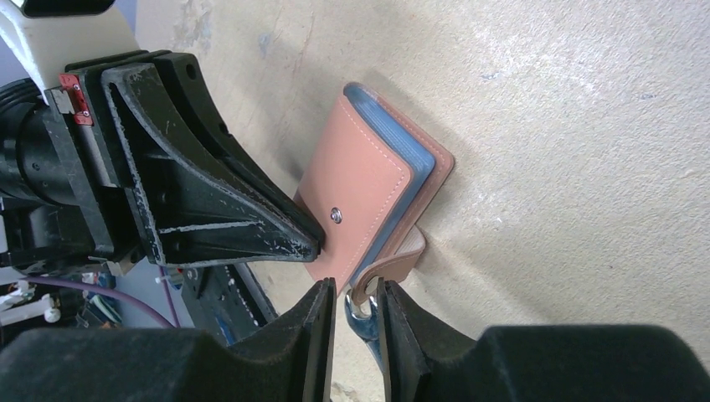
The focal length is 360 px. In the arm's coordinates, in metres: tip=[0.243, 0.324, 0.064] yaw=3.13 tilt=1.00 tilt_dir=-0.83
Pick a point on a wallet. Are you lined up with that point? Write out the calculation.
Wallet: pixel (380, 167)
Where the gripper would land if it went straight down: (434, 270)
Offset right in the image: about -0.008 m
Offset up in the image: about 0.052 m
Image right, in the arm's axes = (cos(yaw), sin(yaw)) = (cos(3.13), sin(3.13)) = (-1.000, 0.012)
Image up, in the arm's axes = (-sin(yaw), cos(yaw)) = (-0.012, -1.000)
Move = offset right * image right + offset up * image up = -0.008 * (-1.000, 0.012) + 0.052 * (-0.012, -1.000) = (0.007, -0.052) m
Goal = tip + move = (0.243, 0.324) + (0.007, -0.052) = (0.250, 0.272) m
Length of the move = sqrt(0.007^2 + (-0.052)^2) = 0.052 m
Lined up (within 0.02 m)? 0.052 >= 0.02, so no
